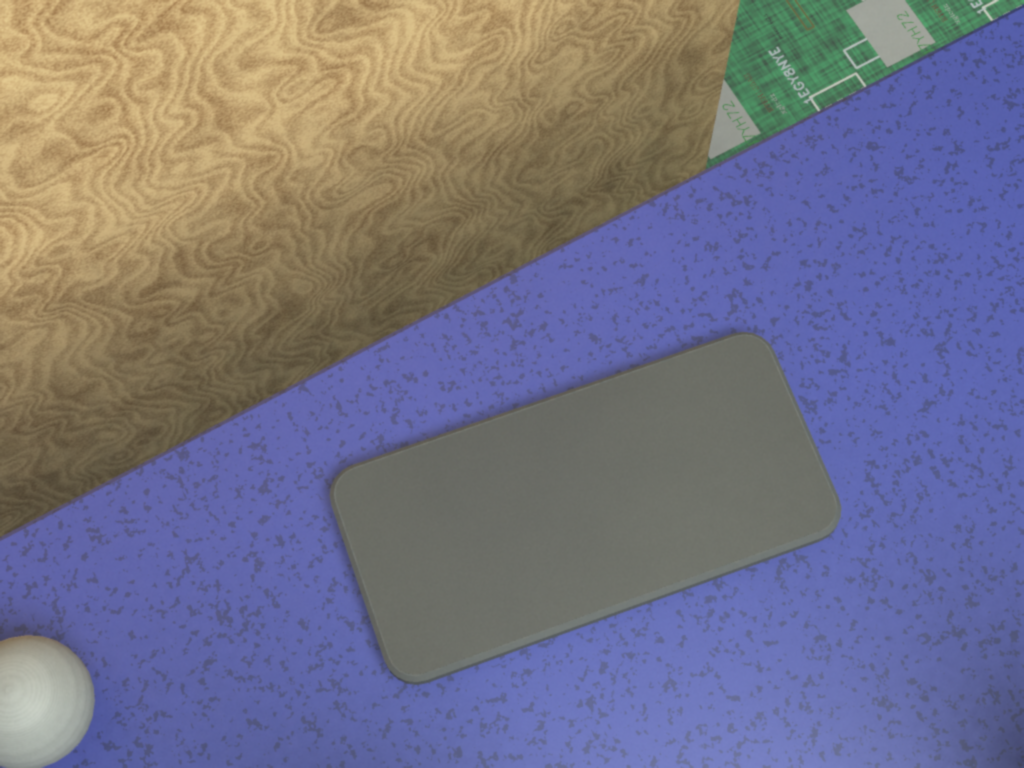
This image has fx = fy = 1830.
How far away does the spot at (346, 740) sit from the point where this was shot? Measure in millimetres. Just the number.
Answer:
564
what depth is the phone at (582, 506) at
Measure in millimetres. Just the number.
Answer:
581
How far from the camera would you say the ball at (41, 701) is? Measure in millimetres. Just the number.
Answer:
532
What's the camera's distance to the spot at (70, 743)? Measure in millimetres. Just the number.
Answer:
542
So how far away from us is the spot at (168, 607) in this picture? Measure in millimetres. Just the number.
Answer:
579
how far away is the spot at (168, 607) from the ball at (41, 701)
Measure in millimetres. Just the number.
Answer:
59
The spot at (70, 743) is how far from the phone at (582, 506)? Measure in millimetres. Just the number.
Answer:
172
